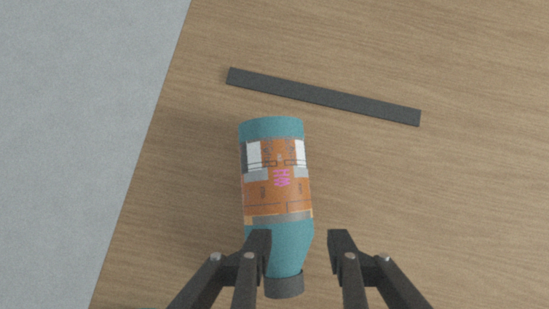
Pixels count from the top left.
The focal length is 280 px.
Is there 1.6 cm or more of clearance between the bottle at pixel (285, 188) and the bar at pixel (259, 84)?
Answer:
yes
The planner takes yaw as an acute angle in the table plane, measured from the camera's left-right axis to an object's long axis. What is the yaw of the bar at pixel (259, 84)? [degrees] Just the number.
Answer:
13
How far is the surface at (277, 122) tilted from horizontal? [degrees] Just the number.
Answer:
10
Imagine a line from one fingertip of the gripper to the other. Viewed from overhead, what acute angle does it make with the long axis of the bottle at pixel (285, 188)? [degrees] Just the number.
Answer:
84
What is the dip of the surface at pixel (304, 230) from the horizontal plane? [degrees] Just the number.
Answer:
43
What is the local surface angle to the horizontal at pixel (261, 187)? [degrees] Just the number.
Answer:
23
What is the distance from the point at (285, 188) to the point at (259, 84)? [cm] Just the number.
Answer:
11.0
